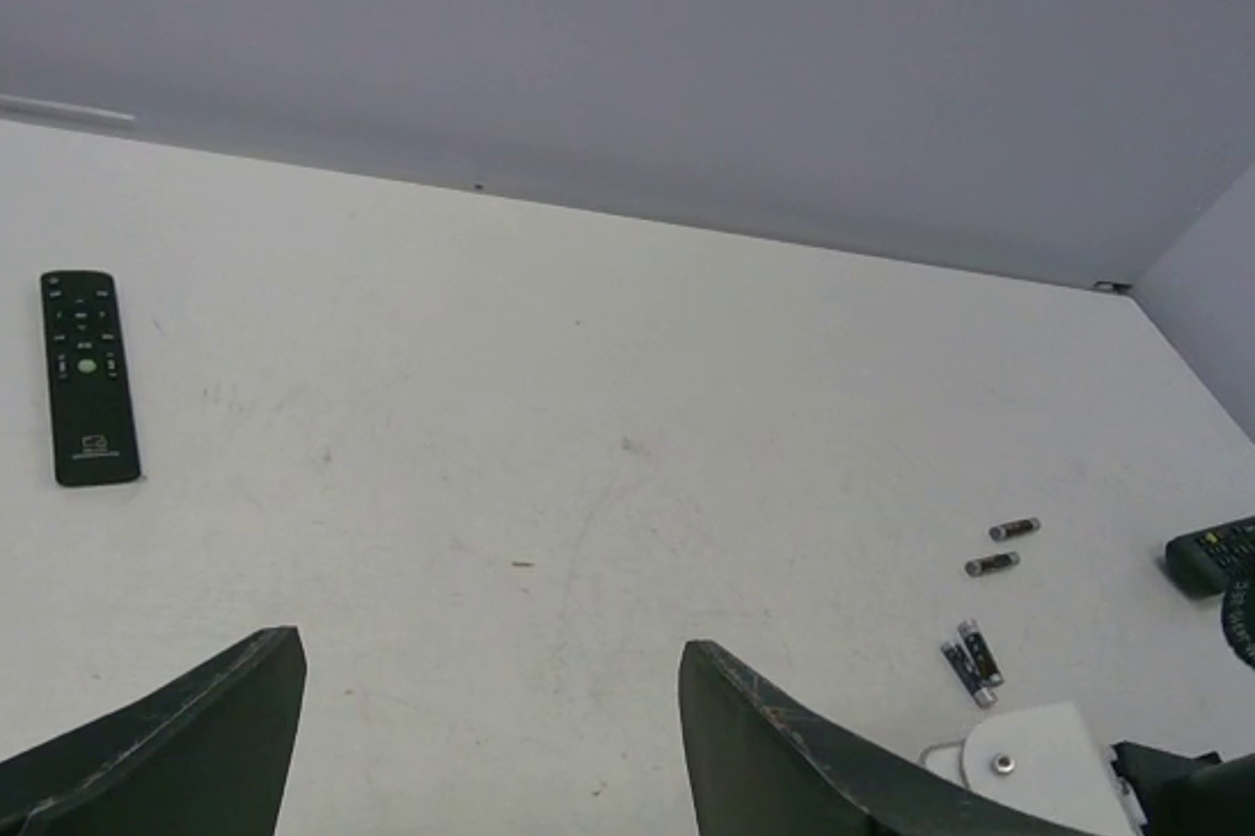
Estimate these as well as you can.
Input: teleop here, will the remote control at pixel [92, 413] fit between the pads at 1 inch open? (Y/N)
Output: N.
